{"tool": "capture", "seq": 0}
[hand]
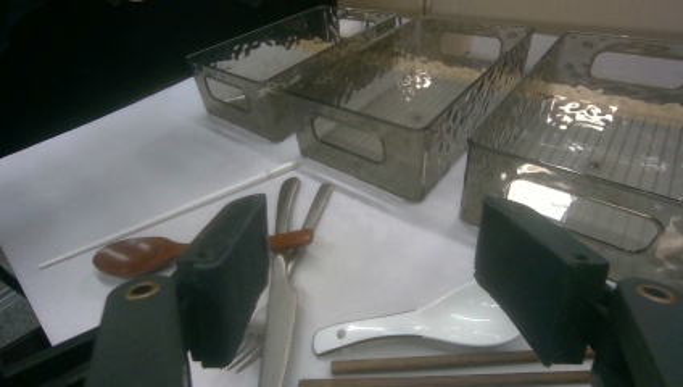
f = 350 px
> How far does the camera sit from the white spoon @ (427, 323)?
Maybe 21.7 cm.
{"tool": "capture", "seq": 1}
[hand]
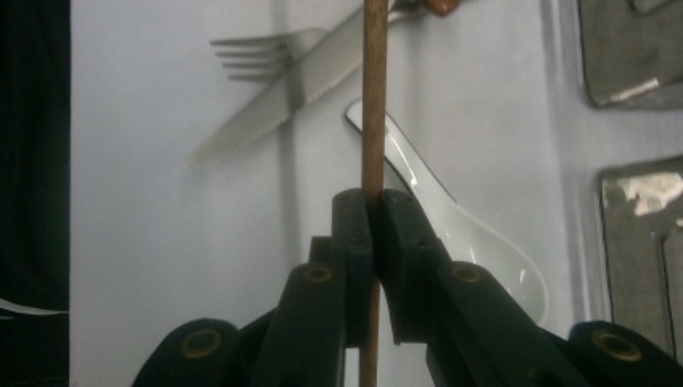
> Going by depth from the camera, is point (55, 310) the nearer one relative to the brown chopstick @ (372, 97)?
No
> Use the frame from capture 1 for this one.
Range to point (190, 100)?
Around 16.1 cm.
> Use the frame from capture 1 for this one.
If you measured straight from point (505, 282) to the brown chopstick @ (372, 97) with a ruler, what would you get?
My estimate is 12.7 cm.
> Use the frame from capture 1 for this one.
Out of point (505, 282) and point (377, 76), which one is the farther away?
That's point (505, 282).
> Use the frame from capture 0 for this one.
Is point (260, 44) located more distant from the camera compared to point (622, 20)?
No
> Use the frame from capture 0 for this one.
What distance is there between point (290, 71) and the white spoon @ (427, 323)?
Around 29.2 cm.
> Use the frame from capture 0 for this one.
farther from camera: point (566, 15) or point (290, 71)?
Farther: point (566, 15)
